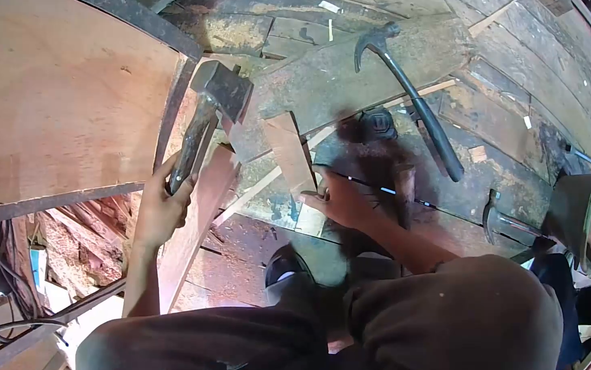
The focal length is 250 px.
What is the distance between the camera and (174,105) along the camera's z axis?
46.8 cm

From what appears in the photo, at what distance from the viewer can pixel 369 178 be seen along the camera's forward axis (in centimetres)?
50.2

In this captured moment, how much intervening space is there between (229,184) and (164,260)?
0.852 ft

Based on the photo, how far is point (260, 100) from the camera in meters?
0.429

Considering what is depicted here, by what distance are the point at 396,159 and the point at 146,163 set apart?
514 millimetres

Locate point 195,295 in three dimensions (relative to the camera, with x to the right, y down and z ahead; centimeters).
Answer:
(-26.4, 29.1, 57.8)

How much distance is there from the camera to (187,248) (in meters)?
0.523

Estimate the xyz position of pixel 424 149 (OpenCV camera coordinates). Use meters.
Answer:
(0.277, -0.080, 0.481)

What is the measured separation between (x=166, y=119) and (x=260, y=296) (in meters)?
0.462

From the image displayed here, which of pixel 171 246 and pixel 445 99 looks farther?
pixel 171 246

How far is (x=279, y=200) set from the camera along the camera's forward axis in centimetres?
52.5

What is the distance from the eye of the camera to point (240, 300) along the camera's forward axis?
562mm

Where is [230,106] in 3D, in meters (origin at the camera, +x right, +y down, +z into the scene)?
(-0.101, -0.126, 0.371)

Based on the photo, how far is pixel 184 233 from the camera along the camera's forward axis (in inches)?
20.40

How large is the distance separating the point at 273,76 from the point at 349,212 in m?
0.274

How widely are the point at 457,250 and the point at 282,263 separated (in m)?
0.421

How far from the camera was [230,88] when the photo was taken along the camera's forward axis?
0.357 metres

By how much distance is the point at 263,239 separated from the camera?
0.547 meters

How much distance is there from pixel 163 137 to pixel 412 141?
530 mm
